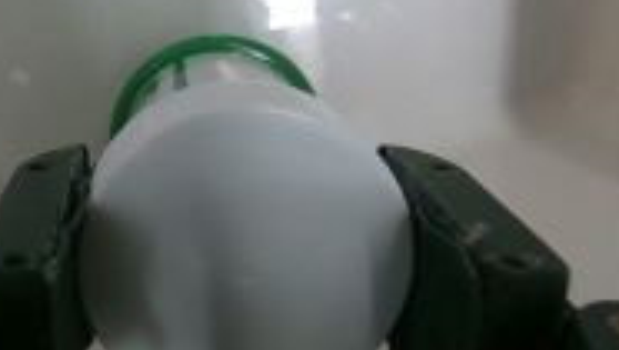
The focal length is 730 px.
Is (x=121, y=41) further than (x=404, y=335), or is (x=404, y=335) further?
(x=121, y=41)

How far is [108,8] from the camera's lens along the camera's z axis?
0.464 feet

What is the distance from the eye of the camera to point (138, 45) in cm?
14.6

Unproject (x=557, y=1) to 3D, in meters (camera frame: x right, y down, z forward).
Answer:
(0.053, -0.038, 0.169)

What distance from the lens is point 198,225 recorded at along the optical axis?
0.084 meters

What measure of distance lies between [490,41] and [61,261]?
12.1 cm

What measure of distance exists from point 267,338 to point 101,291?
0.021 meters

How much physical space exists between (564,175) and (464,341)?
0.314ft

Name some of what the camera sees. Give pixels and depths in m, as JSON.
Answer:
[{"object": "small bottle", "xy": [237, 251], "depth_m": 0.085}]

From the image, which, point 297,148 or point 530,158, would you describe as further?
point 530,158

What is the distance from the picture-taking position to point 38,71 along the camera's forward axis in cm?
14.3

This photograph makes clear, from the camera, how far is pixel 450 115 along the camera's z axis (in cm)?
17.3

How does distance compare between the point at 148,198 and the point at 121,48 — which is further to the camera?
the point at 121,48

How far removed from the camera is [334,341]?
90mm

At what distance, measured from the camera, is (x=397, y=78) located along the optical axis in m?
0.166

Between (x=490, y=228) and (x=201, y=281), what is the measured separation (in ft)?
0.108

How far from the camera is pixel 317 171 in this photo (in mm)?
85

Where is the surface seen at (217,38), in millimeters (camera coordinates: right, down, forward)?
(-19, -29, 150)
